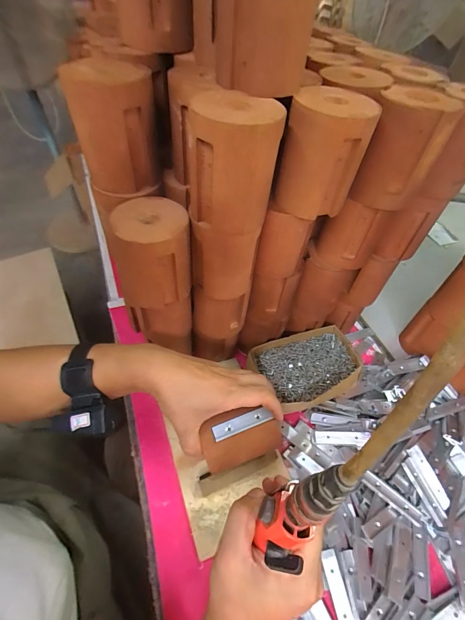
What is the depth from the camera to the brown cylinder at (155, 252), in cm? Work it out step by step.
Edge pixels: (150, 196), (150, 307)
True size across the view ≈ 12.5 cm
Size in pixels = 307 - 196 = 111 px
Focal length ≈ 300 px
Distance from the camera = focal length × true size / size in pixels = 300 × 12.5 / 111 = 33.8 cm
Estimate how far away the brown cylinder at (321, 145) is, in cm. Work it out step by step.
Edge pixels: (341, 88), (306, 219)
True size across the view ≈ 13.9 cm
Size in pixels = √((341 - 306)² + (219 - 88)²) = 136 px
Distance from the camera = focal length × true size / size in pixels = 300 × 13.9 / 136 = 30.7 cm
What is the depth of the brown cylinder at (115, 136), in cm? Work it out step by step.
Edge pixels: (104, 57), (119, 196)
True size across the view ≈ 14.4 cm
Size in pixels = √((119 - 104)² + (196 - 57)²) = 140 px
Distance from the camera = focal length × true size / size in pixels = 300 × 14.4 / 140 = 30.9 cm
